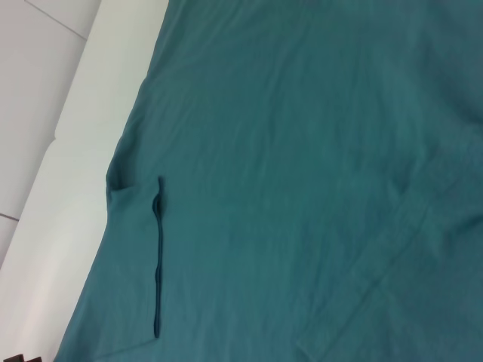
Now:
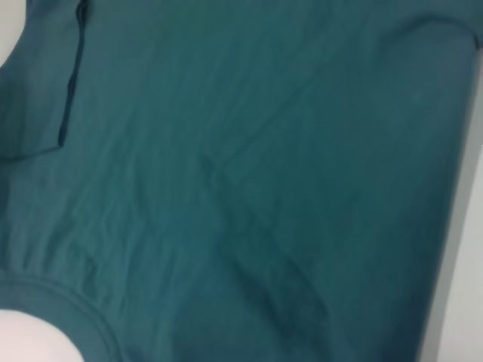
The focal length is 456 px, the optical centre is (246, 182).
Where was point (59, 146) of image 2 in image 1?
[156, 338]
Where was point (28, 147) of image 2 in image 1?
[126, 342]
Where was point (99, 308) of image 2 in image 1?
out of view
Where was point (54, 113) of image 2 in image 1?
[146, 305]
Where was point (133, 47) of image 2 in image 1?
[209, 237]
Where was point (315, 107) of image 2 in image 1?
[398, 297]
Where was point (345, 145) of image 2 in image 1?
[439, 338]
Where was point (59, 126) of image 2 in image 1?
[153, 318]
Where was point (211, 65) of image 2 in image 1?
[286, 253]
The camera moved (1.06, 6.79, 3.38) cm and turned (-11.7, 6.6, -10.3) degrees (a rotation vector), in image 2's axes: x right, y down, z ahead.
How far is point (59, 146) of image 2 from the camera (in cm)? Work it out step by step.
Match in image 1: (156, 338)
Lens distortion: small
Corrected for the turn = (156, 338) rotated by (11.7, -6.6, 10.3) degrees = (87, 220)
Disparity in y = 220 − 146 = 74 px
Pixels from centre = 220 − 182 = 38 px
Depth = (focal length × move down − pixels from centre × move ahead) ÷ disparity = (456 × 6.79 − 38 × 3.38) ÷ 74 = (3096.24 − 128.44) ÷ 74 = 2967.8 ÷ 74 = 40.1 cm
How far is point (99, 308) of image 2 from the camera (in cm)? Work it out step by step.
Match in image 1: out of view, so can't triangulate
Depth by eye ≈ 31.2 cm
